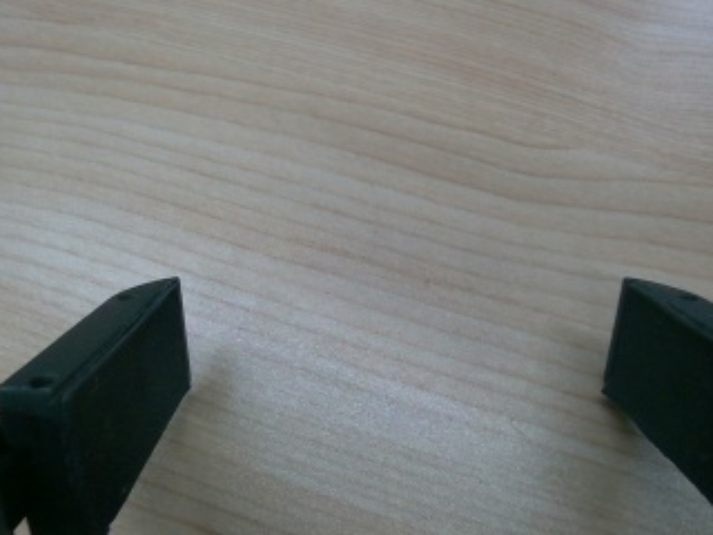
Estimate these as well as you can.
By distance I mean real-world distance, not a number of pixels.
Can you estimate how far the spot at [413, 41] is from the spot at [237, 221]? Roughly is fine. -> 3 inches.
Between the spot at [121, 493] and the spot at [116, 255], how far is it? Roughly is fine. -> 3 inches.
Which sits further from the lens, the spot at [413, 41] or the spot at [148, 246]? -> The spot at [413, 41].
Checking: how far is the spot at [110, 197] from my camera right now? Roughly is fine. -> 5 inches.
Find the depth of the spot at [110, 259]. Roughly is fine. -> 5 inches.
Please tell me the depth of the spot at [116, 255] as seen from the camera. Roughly is fine. -> 5 inches.
Where along the depth axis is the spot at [237, 221], counting from the camera? Roughly is fine. -> 5 inches.
